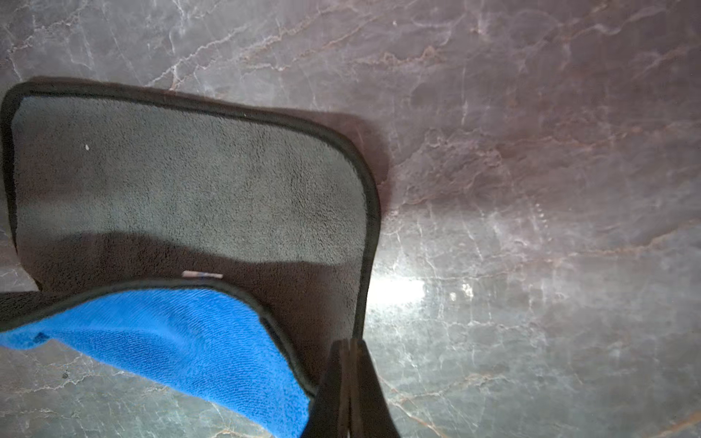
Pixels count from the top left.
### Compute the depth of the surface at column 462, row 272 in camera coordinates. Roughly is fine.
That's 0.16 m.

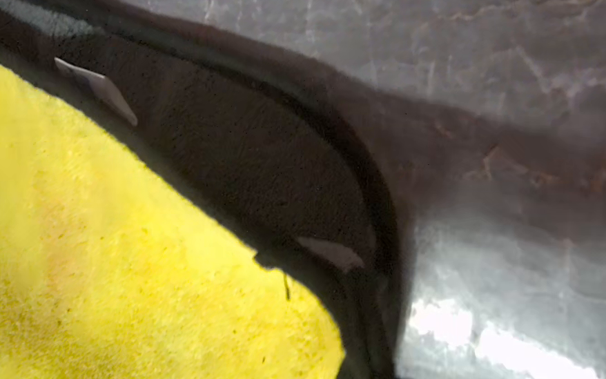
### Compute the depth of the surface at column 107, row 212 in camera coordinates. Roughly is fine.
That's 0.19 m.

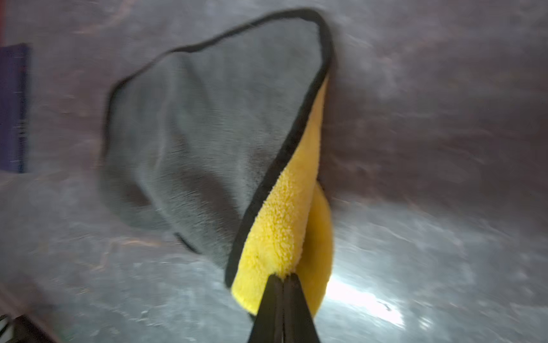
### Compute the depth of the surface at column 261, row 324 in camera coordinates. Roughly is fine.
That's 0.07 m.

